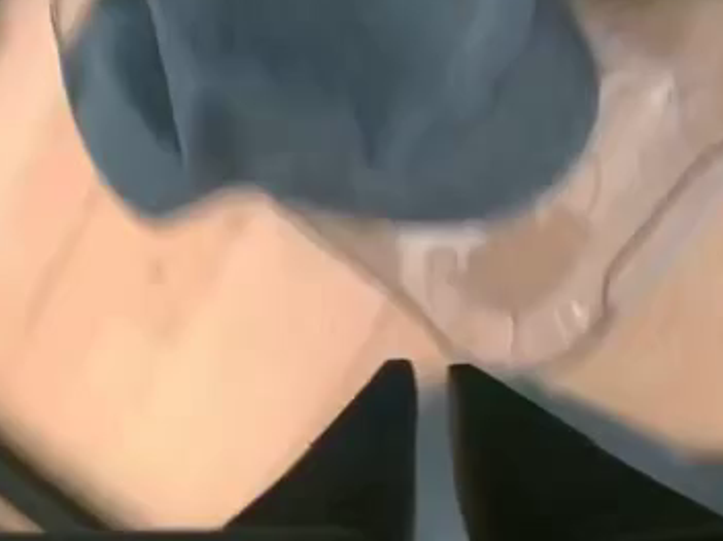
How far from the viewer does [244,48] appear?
20.4 centimetres

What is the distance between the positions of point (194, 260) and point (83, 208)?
0.251 ft

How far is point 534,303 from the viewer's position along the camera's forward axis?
34.0cm

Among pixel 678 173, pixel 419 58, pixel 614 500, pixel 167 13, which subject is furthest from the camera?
pixel 678 173

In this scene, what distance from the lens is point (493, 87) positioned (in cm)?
23.3

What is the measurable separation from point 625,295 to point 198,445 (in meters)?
0.248

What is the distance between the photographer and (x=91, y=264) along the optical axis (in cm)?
39.2

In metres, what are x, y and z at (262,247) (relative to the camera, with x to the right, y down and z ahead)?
(-0.055, -0.013, 0.369)

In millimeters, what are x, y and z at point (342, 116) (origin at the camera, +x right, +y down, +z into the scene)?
(-6, -52, 224)

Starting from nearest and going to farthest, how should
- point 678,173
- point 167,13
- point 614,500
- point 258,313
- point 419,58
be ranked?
point 614,500 < point 167,13 < point 419,58 < point 678,173 < point 258,313

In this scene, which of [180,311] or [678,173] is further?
[180,311]

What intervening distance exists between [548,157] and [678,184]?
91mm

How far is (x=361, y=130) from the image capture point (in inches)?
9.00

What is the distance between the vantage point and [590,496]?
63 mm

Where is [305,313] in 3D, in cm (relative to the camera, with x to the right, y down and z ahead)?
(-3.1, 2.4, 36.6)

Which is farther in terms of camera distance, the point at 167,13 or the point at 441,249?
the point at 441,249

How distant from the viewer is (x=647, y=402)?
332 mm

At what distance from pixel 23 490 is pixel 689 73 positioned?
437 millimetres

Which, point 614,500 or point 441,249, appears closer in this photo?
point 614,500

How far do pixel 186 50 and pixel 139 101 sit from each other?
0.88 inches

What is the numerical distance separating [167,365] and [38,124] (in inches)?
6.41

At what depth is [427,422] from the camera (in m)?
0.339

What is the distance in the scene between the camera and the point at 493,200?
277mm
